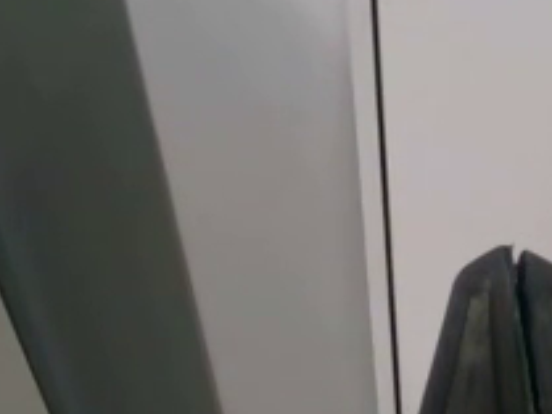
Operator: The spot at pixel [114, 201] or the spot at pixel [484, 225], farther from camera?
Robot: spot at pixel [114, 201]
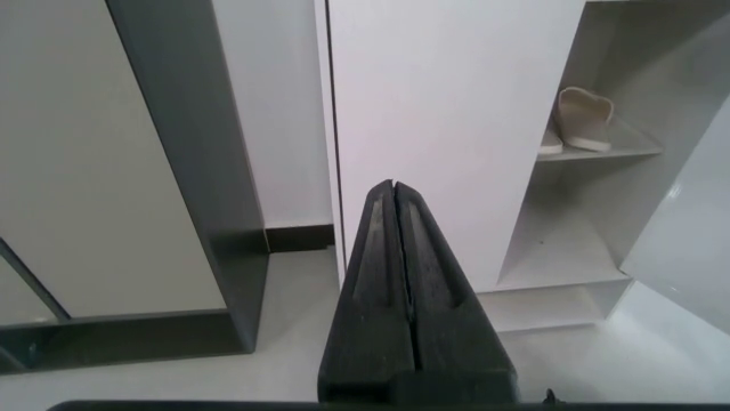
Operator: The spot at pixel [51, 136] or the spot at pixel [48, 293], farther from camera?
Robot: spot at pixel [48, 293]
